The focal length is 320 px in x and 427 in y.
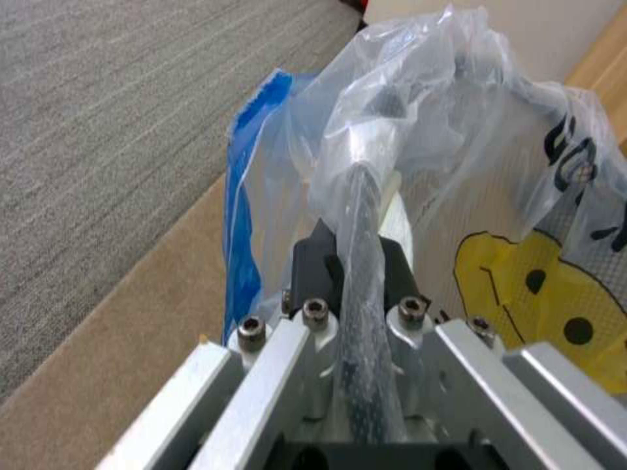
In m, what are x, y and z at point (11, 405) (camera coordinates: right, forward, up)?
(-0.379, 0.387, -0.156)

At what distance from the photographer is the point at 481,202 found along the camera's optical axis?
0.193 metres

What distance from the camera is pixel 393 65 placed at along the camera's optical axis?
0.466 ft

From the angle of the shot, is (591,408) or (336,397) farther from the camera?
(336,397)

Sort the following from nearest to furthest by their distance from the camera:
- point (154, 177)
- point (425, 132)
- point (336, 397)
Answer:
point (336, 397) → point (425, 132) → point (154, 177)

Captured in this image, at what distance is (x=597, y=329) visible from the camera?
0.184m

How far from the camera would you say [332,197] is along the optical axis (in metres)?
0.129

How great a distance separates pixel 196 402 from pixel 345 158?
85 millimetres

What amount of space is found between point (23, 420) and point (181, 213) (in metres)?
0.307

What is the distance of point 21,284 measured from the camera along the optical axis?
454 millimetres

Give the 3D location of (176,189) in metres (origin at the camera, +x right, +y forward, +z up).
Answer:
(-0.269, 0.606, 0.069)

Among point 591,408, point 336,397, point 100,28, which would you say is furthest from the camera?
point 100,28

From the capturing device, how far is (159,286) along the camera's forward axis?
0.509m

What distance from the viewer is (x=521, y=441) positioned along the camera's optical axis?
0.196 ft

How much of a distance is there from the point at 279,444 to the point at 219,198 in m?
0.586

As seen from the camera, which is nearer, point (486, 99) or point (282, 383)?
point (282, 383)

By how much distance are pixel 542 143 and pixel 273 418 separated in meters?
0.184

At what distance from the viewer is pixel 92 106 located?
63.6cm

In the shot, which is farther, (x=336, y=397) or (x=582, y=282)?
(x=582, y=282)

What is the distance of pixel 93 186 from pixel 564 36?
1.173m

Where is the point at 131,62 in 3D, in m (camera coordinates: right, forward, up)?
(-0.428, 0.726, 0.304)

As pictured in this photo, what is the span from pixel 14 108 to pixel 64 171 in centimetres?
15.2

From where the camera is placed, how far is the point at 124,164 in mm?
596
